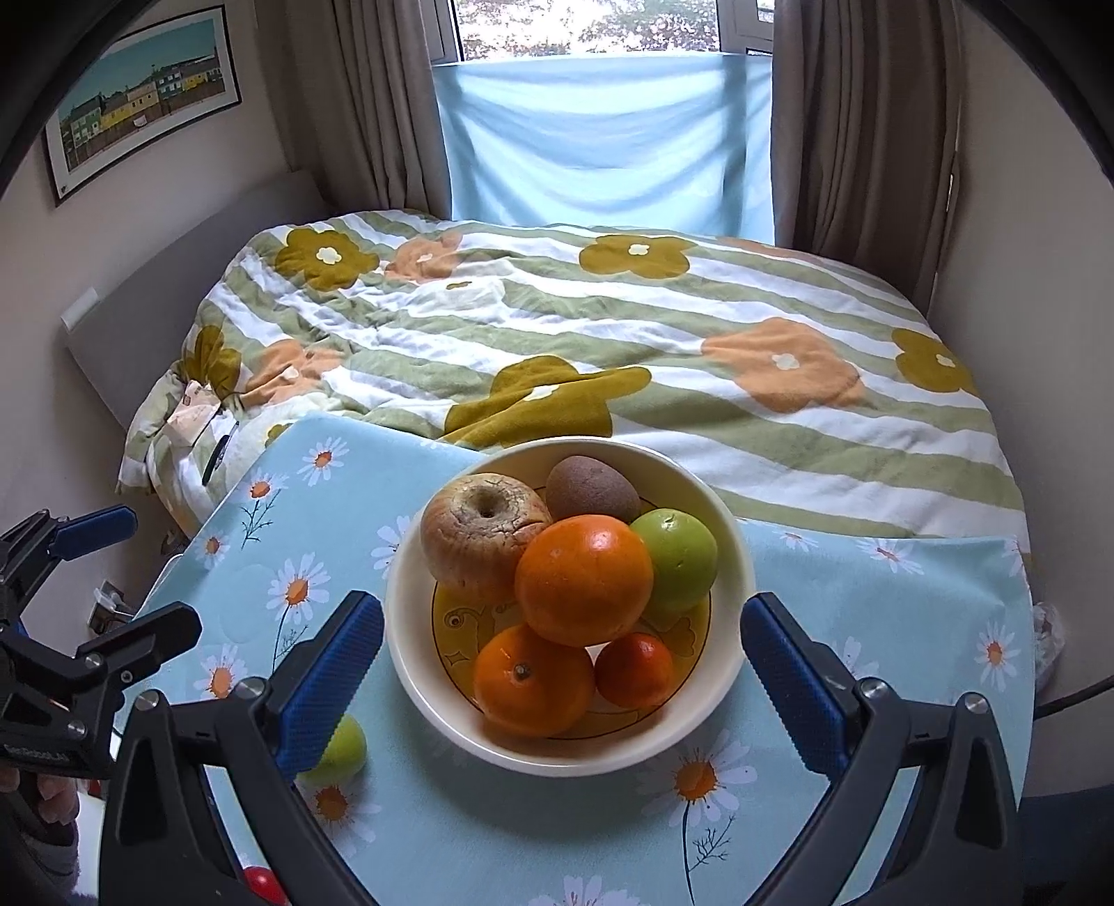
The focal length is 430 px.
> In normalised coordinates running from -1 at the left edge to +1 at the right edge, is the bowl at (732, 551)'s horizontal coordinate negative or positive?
positive
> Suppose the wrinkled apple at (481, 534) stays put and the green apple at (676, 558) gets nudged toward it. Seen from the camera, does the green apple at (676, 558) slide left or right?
left
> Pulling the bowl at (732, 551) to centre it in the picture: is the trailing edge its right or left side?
right
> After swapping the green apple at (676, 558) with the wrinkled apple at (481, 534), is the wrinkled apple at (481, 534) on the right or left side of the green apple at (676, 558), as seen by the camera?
right
